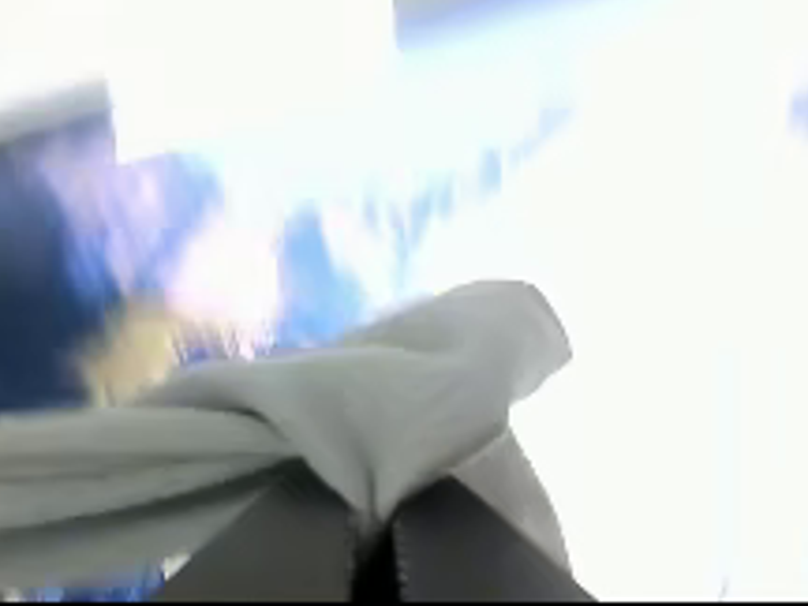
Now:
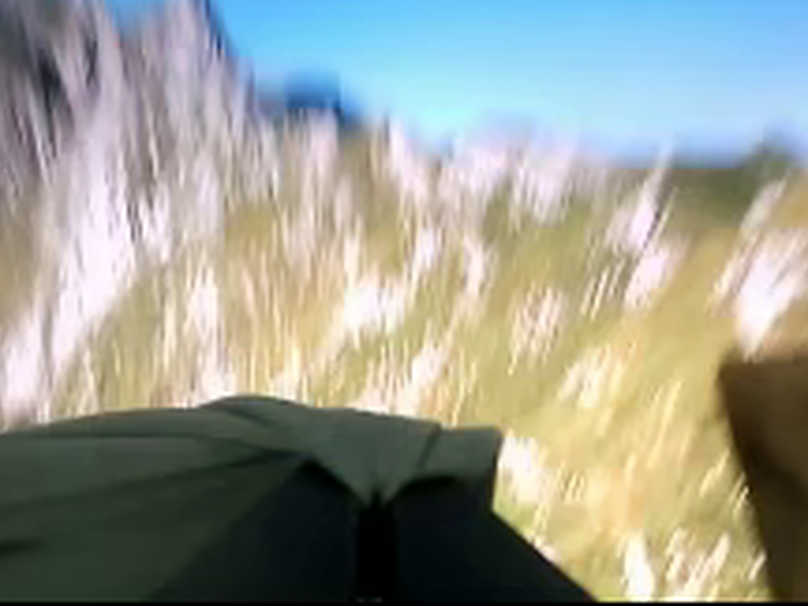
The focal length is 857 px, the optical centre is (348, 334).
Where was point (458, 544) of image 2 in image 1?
on the gripper
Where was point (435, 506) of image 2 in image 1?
on the gripper
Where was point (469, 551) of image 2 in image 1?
on the gripper
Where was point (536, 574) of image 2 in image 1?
on the gripper
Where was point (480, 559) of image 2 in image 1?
on the gripper
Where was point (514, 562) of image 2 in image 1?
on the gripper
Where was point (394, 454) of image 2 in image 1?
on the gripper
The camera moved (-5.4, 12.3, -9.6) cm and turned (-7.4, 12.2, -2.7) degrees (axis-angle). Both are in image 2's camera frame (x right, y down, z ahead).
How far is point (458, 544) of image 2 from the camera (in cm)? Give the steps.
Same point in image 1: it moves with the camera, so can't triangulate
Depth ≈ 11.2 cm
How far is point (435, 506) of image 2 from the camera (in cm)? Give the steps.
Same point in image 1: it moves with the camera, so can't triangulate
Depth ≈ 12.5 cm
